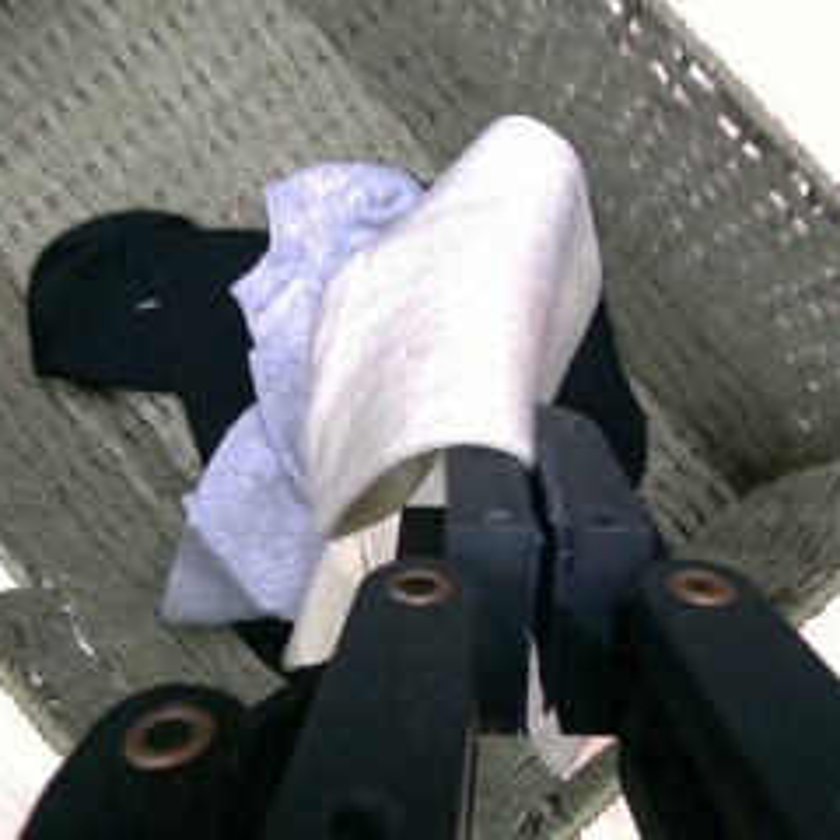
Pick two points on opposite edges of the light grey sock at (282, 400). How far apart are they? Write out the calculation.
Actual size ≈ 18.4 cm
Edge pixels: (222, 620), (348, 164)
Size in pixels = √((348 - 222)² + (620 - 164)²) = 473 px
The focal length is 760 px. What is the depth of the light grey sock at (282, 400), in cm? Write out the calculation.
Depth = focal length × actual size / size in pixels = 760 × 18.4 / 473 = 29.6 cm
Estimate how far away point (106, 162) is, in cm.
32.1
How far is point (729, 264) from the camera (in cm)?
27.5
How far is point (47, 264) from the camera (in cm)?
30.4
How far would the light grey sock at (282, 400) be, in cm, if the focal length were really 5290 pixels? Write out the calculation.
Depth = focal length × actual size / size in pixels = 5290 × 18.4 / 473 = 205.8 cm
